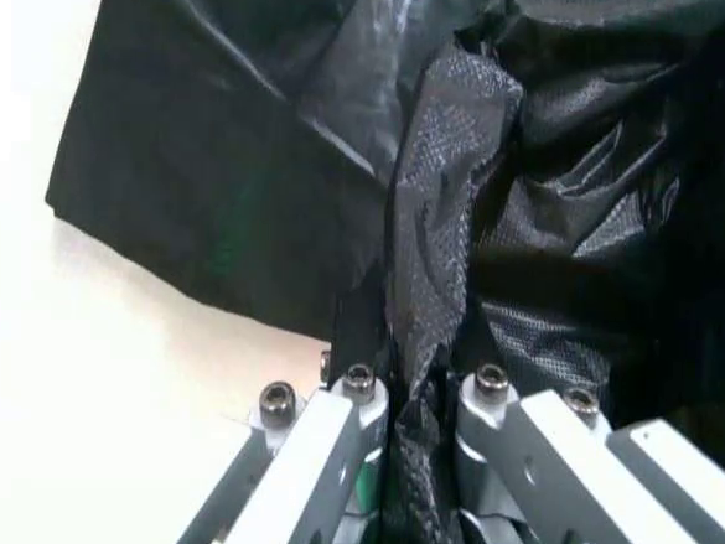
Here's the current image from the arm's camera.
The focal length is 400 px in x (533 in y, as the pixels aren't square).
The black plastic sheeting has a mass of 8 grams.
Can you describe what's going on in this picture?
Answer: A metal gripper reaches in from the bottom of the view, with a fold of shiny black plastic bunched up between its jaws. The rest of the black plastic spreads out over a pale, brightly lit surface.
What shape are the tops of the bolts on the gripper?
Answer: Round, with a recessed socket
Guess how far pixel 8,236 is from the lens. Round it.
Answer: 11 in
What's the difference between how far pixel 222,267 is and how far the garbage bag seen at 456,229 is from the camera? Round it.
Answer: 7 in
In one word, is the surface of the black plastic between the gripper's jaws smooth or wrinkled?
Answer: Wrinkled
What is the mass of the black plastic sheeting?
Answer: The black plastic sheeting has a mass of 8 grams.
